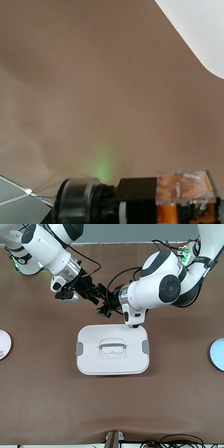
Find the depth of the orange switch @ x=179, y=217. Answer in mm. No need to be exact. Format: JSON
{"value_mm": 119}
Next: depth of the surface at x=116, y=95 minus depth of the surface at x=204, y=29. Answer in mm. No need to be exact. Format: JSON
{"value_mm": 292}
What is the distance between the camera and the surface at x=18, y=14 (mm)? No need to be exact. Format: JSON
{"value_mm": 465}
depth of the surface at x=11, y=0
Answer in mm. No need to be exact. Format: JSON
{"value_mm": 449}
How far is the surface at x=101, y=208 from where the picture was taken (mm)? No need to be exact. Format: JSON
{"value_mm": 133}
Could you estimate how far the surface at x=139, y=74 is from the camera (mm)? No need to be exact. Format: JSON
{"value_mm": 513}
